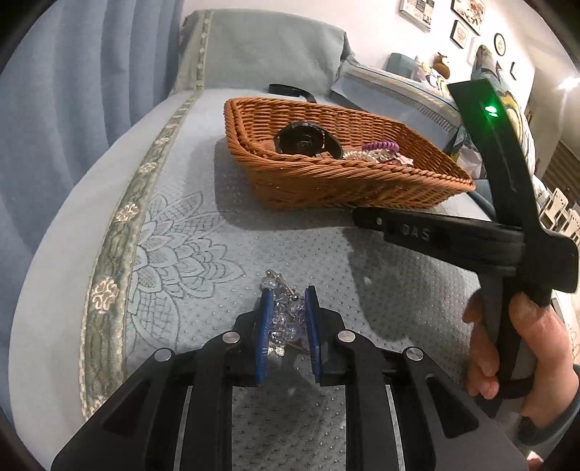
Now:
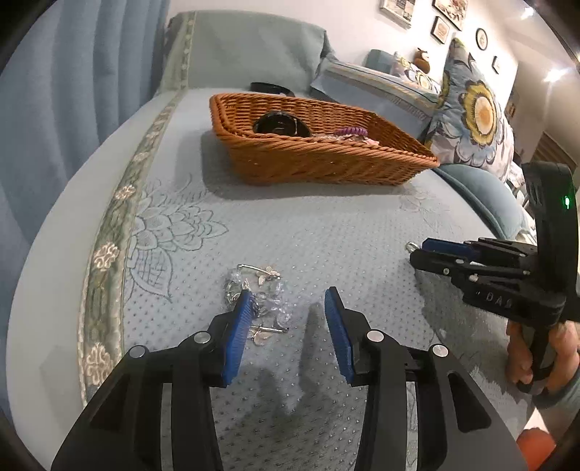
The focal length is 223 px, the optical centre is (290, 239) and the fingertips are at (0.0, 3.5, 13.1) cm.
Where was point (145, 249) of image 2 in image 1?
[148, 291]
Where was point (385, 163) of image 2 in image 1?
[422, 187]
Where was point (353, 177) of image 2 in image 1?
[385, 201]
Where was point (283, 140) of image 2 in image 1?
[314, 164]
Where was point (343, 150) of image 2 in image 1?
[383, 177]
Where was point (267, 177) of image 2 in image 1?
[291, 203]
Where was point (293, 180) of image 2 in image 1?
[320, 206]
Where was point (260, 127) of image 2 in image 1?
[283, 140]
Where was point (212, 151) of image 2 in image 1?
[228, 166]
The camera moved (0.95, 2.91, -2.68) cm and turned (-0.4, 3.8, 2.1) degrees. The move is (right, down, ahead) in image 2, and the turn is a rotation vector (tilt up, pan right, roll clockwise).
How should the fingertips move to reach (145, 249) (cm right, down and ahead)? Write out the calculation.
In image 1: (148, 291)
Lens distortion: too large to triangulate
Depth by eye ≈ 14.0 cm
Right of the camera ≈ -10.7 cm
Down from the camera ≈ 0.7 cm
Offset = (right, down, depth) - fingertips = (-10.7, 0.7, 14.0) - (0.0, 3.5, 13.1) = (-10.7, -2.8, 0.9) cm
Would closing now pinch that exact spot? no
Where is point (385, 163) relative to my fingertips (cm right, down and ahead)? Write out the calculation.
In image 1: (422, 187)
Lens distortion: too large to triangulate
Depth by eye ≈ 21.9 cm
Right of the camera ≈ 10.5 cm
Down from the camera ≈ -8.4 cm
Offset = (right, down, depth) - fingertips = (10.5, -8.4, 21.9) - (0.0, 3.5, 13.1) = (10.5, -11.9, 8.8) cm
Would closing now pinch that exact spot? no
